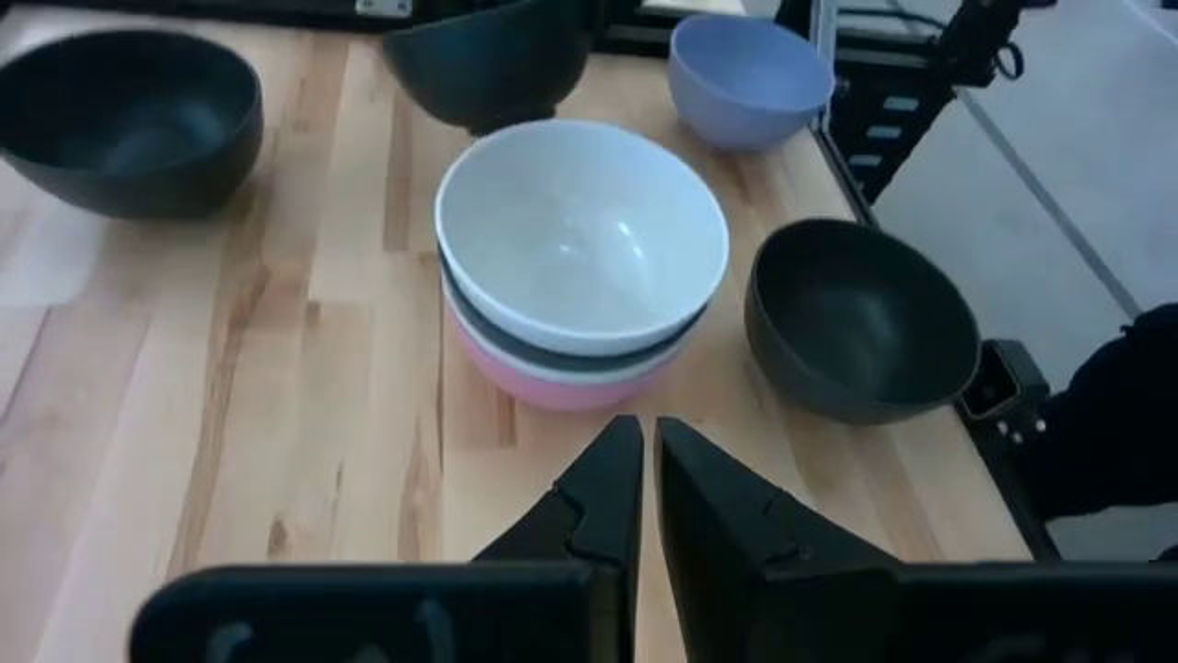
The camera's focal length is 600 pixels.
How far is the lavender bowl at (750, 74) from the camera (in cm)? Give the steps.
Real size ~ 14.7 cm
Edge pixels: (670, 82), (834, 82)
Size in the image = 834 - 670 = 164 px
Distance from the camera = focal length * real size / size in the image = 600 * 14.7 / 164 = 53.8 cm
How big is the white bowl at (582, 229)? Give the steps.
Real size ~ 14.7 cm
Edge pixels: (440, 191), (718, 284)
Size in the image = sqrt((718 - 440)**2 + (284 - 191)**2) = 293 px
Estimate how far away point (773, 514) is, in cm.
6.7
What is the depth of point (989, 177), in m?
1.983
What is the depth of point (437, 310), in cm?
40.5
